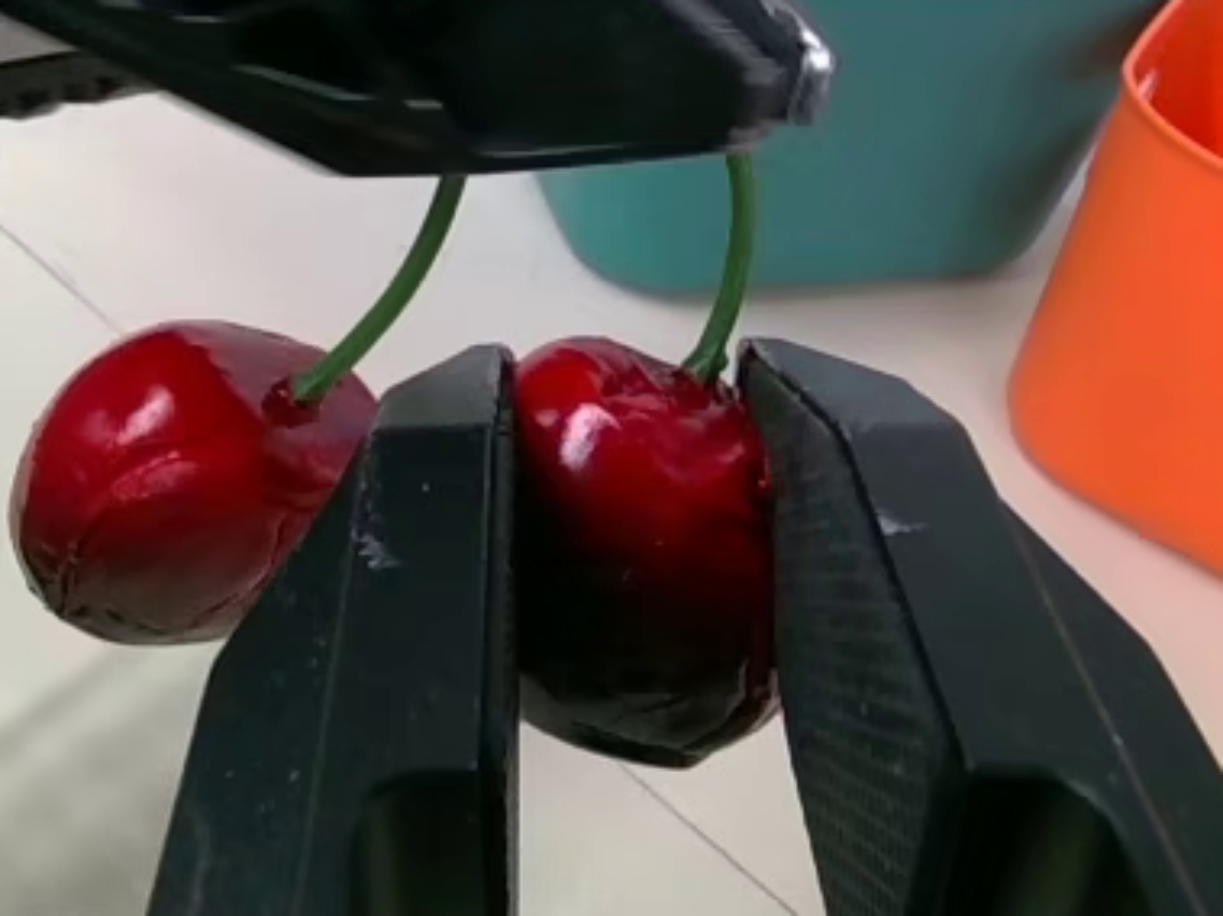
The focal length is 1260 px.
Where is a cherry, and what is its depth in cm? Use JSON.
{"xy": [179, 472], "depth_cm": 9.1}
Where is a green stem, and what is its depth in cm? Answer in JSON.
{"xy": [330, 362], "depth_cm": 9.8}
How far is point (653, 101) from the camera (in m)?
0.08
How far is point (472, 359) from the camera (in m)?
0.09
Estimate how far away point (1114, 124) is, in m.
0.41
